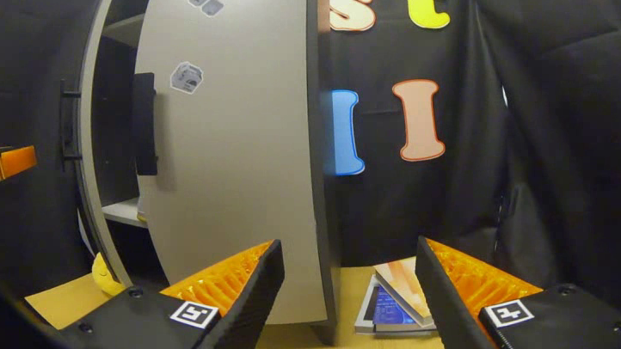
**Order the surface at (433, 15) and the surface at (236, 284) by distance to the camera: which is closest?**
The surface at (236, 284).

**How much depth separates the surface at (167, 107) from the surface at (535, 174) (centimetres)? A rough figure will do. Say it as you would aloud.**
Thirty centimetres.

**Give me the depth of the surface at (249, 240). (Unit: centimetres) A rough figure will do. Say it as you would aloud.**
Thirty-eight centimetres.

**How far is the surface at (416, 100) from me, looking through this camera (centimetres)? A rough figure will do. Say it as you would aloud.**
Eighty-five centimetres.

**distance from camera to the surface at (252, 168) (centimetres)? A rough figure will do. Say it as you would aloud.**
Thirty-six centimetres.

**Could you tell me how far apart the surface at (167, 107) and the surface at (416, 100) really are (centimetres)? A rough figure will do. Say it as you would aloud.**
Seventy-nine centimetres.

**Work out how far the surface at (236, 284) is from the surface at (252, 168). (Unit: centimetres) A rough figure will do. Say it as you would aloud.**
Twenty-six centimetres.

